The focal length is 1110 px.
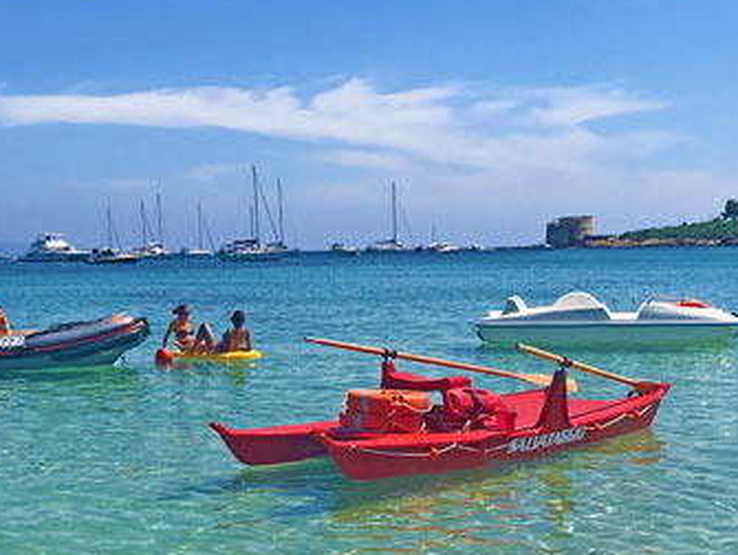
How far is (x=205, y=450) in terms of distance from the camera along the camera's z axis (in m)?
18.1

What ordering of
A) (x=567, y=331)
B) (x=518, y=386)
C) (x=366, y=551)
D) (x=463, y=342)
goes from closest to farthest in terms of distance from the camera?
(x=366, y=551)
(x=518, y=386)
(x=567, y=331)
(x=463, y=342)

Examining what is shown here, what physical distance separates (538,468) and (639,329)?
1941 cm

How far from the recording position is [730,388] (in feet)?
83.7

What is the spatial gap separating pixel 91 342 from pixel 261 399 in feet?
22.5

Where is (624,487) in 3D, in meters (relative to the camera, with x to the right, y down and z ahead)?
(3.45, 2.86, 15.21)

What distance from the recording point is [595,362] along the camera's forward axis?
109ft

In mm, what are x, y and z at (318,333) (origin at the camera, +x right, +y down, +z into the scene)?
(-2188, 2432, 47416)

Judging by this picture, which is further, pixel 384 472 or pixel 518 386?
pixel 518 386

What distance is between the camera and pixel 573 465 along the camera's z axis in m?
16.6

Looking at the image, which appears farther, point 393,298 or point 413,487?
point 393,298

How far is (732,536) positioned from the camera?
41.5ft

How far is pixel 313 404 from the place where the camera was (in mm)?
23584

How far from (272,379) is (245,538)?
1541 cm

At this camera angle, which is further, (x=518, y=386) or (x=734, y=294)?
(x=734, y=294)

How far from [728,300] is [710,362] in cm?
3967

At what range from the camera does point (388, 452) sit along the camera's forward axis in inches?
585

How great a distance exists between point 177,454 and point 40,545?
548 centimetres

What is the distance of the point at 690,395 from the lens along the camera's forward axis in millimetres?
24373

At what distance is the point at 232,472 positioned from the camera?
53.4ft

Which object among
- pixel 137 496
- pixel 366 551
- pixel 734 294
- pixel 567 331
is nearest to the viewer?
pixel 366 551

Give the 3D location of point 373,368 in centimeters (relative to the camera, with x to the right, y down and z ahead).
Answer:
(10, 245, 2958)

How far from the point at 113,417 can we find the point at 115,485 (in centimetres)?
640
